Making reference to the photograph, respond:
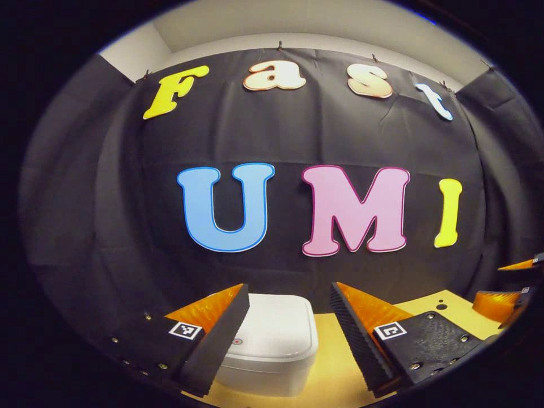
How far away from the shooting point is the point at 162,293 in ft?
2.084

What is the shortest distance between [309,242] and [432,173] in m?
0.535

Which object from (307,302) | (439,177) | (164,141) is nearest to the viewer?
(307,302)

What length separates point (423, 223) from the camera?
1.515 ft

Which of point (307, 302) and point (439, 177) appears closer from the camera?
point (307, 302)

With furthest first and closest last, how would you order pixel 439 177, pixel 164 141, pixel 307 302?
pixel 164 141, pixel 439 177, pixel 307 302

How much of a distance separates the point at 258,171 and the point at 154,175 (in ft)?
1.434

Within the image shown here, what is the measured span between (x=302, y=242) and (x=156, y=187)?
23.60 inches

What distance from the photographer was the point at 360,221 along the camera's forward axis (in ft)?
1.664

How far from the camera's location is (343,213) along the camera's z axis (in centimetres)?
51.8

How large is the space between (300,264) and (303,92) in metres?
0.694

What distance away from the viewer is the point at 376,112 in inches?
19.48

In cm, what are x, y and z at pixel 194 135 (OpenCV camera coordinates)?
(-29.1, -28.6, 58.6)

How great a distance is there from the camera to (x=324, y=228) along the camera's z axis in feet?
1.737

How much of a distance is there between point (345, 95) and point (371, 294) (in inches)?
33.14

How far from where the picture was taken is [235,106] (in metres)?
0.573

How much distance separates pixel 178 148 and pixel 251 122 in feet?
0.962

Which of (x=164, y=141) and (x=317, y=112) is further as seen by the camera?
(x=164, y=141)

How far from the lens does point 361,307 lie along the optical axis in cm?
9.0

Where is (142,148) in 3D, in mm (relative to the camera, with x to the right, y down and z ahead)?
(-578, -278, 616)

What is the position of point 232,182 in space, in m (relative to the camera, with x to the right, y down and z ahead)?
(-0.127, -0.080, 0.570)

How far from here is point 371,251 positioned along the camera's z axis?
506 millimetres

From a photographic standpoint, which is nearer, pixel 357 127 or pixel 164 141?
pixel 357 127
